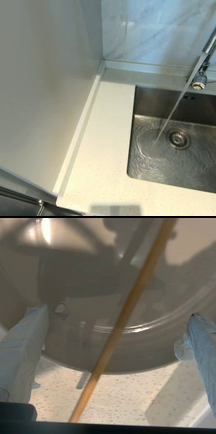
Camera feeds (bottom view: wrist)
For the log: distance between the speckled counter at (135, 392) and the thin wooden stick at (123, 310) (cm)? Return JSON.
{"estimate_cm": 11.0}

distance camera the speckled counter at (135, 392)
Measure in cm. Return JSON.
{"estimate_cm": 22.0}

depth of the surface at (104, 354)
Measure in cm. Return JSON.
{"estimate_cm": 15.5}

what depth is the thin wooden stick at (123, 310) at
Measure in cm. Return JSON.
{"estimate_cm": 15.5}

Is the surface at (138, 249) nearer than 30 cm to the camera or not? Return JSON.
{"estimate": true}

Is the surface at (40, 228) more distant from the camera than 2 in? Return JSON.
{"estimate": true}

